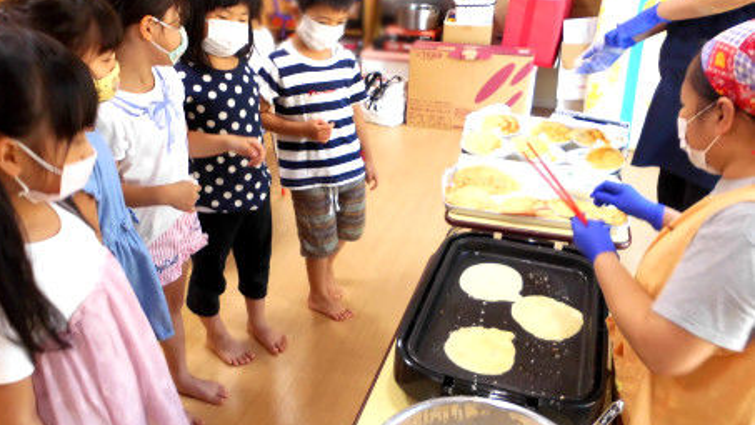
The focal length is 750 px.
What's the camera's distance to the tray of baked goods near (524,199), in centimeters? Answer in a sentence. The tray of baked goods near (524,199) is at a depth of 160.2 cm.
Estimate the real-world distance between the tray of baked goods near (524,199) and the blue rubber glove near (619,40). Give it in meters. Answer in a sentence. Between the tray of baked goods near (524,199) and the blue rubber glove near (619,40), the distance is 0.498 m.
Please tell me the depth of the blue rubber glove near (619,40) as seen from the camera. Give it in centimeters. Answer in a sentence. The depth of the blue rubber glove near (619,40) is 177.4 cm.
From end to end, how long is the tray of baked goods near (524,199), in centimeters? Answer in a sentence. The true length of the tray of baked goods near (524,199), not its pixel size, is 39.8 cm.
